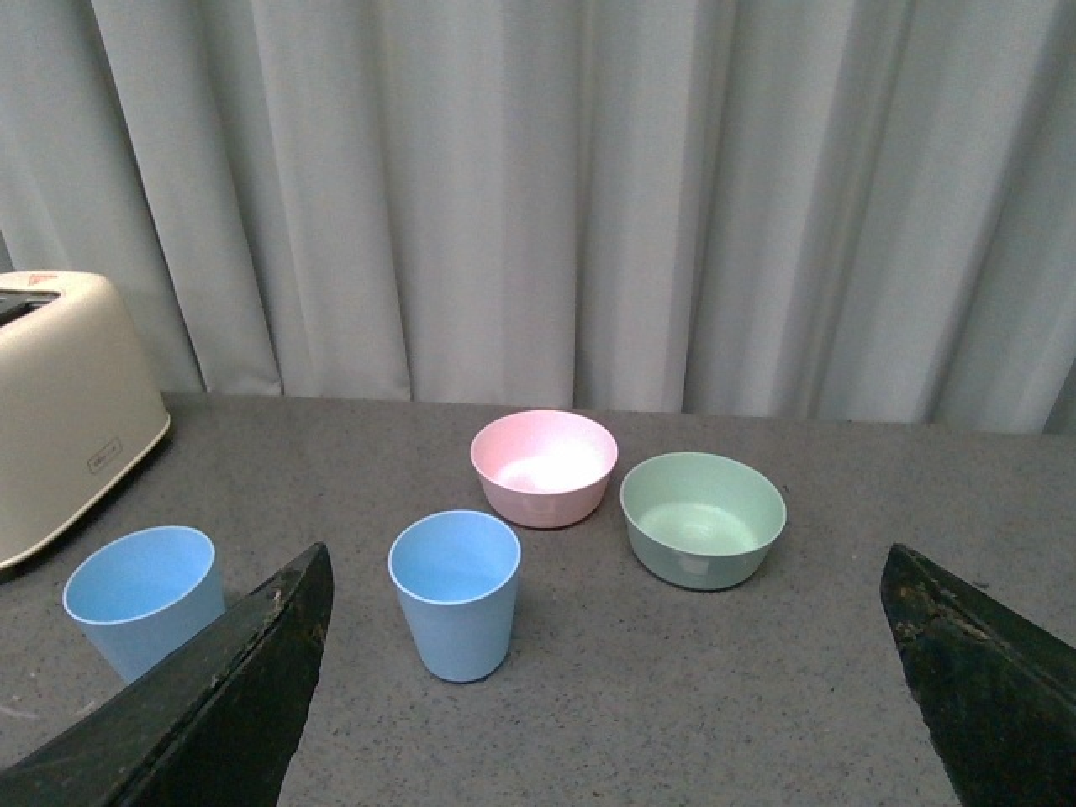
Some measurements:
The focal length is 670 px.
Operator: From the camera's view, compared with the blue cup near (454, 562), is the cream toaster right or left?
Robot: left
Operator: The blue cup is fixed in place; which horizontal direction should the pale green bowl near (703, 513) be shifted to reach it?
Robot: left
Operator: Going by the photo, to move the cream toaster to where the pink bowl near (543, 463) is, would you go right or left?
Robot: right
